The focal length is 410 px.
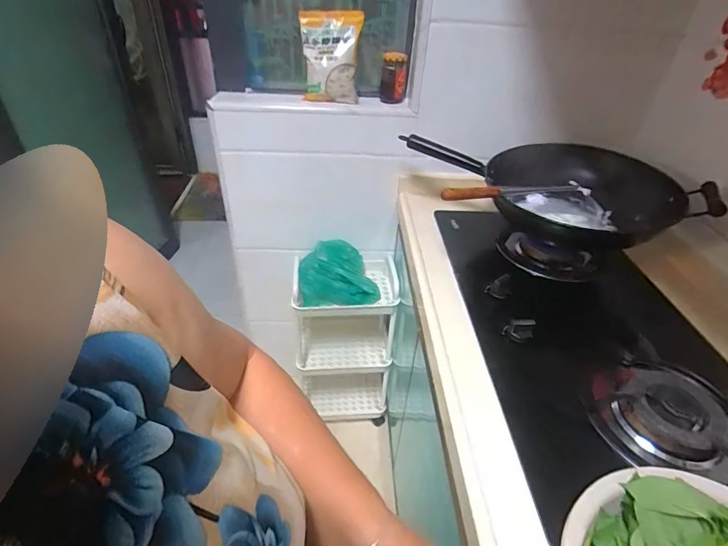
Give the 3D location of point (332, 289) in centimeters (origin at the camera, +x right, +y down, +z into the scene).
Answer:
(-8.7, 4.4, 112.1)

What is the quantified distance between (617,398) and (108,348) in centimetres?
61.3

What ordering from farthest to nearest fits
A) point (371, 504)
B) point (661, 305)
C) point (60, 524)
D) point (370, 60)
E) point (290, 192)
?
point (290, 192) > point (370, 60) > point (661, 305) > point (371, 504) > point (60, 524)

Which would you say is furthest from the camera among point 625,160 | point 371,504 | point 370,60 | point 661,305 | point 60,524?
point 370,60

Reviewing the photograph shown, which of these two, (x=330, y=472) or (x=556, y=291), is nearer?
(x=330, y=472)

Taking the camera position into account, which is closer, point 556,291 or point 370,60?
point 556,291

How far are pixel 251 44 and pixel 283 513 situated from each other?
1.148m

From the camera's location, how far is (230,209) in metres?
1.175

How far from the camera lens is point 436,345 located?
2.276 ft

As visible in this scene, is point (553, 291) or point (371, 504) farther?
point (553, 291)

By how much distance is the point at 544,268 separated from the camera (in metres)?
0.874

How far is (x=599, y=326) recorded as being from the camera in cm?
80.7

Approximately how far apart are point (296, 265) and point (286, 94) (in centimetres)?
47.9

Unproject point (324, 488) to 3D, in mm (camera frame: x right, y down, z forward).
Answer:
(-32, 176, 333)

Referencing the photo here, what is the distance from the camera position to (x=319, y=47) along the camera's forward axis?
101.0cm

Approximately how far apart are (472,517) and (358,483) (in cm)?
22.2

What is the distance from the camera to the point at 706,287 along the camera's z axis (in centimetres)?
87.5

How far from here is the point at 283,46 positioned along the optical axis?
3.472ft

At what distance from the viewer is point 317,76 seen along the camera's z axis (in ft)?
3.309

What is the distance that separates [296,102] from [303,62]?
107 millimetres

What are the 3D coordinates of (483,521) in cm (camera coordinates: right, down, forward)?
(13.9, 28.9, 47.5)

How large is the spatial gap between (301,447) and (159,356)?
17.4cm

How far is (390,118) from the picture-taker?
1.012 meters
